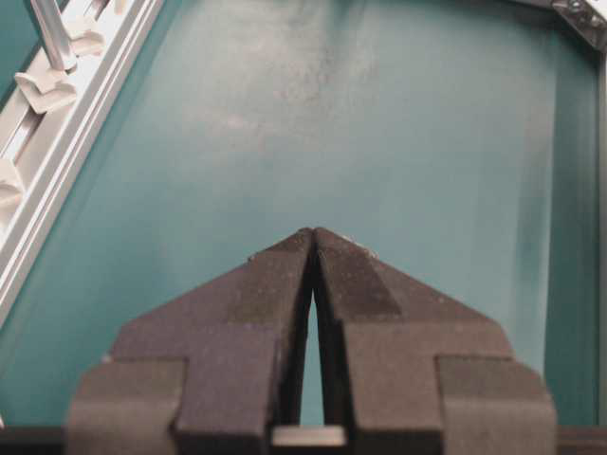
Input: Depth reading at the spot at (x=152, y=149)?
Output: 28.1 cm.
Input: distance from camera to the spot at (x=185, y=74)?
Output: Close to 30.3 cm.
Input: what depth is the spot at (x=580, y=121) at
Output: Somewhere near 30.4 cm.
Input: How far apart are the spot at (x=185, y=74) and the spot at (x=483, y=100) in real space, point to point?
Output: That's roughly 15.2 cm.
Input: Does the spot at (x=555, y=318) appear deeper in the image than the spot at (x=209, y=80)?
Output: Nope.
